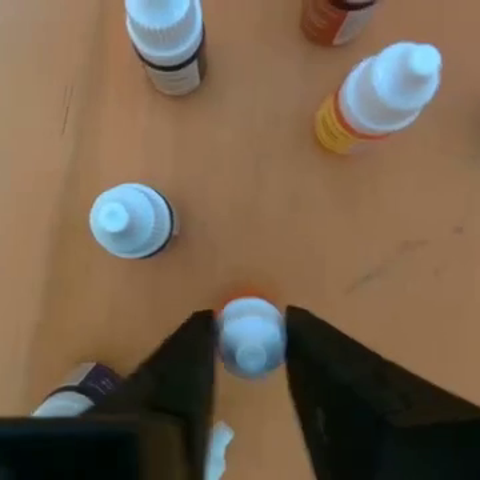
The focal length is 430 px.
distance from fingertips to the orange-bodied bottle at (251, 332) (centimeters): 1.7
